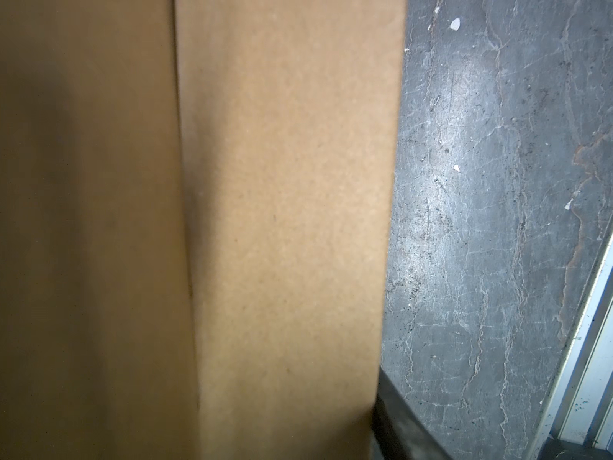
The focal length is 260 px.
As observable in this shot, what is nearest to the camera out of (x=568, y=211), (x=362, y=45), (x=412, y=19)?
(x=362, y=45)

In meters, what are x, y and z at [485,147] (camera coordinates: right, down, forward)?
(0.141, -0.061, 0.212)

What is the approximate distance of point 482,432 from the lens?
0.866 ft

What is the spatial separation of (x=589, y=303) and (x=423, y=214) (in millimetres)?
155

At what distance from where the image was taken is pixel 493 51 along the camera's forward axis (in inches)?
7.79

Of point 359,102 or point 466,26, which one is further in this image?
point 466,26

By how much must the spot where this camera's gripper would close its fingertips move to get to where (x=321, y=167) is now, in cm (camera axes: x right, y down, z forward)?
(1.1, -6.0, -3.9)

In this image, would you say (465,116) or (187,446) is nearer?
(187,446)

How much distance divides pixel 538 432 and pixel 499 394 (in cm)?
5.2

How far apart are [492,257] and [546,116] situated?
0.108 m

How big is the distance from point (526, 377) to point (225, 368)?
0.299m

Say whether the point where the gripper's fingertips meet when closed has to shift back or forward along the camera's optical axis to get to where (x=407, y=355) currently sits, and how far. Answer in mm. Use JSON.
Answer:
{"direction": "forward", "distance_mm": 153}

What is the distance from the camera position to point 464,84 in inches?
7.98

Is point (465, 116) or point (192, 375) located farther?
point (465, 116)

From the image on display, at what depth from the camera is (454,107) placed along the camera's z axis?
0.676ft

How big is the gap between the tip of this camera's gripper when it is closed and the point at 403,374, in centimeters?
20.1

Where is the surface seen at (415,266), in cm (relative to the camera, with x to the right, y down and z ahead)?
(9.3, 2.9, 23.2)

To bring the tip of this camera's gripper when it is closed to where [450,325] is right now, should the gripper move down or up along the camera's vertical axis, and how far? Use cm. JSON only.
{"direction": "down", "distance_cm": 3.2}

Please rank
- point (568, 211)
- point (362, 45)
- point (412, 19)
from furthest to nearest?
point (568, 211) → point (412, 19) → point (362, 45)

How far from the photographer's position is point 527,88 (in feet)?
0.666

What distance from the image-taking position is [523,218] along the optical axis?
0.223 m

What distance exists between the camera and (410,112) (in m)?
0.207

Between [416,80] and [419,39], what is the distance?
2.7 cm

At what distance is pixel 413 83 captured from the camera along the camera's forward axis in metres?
0.203

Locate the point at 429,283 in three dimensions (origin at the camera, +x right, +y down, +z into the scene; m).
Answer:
(0.106, 0.043, 0.235)

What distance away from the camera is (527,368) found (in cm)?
25.0

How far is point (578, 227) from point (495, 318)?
9.3 cm
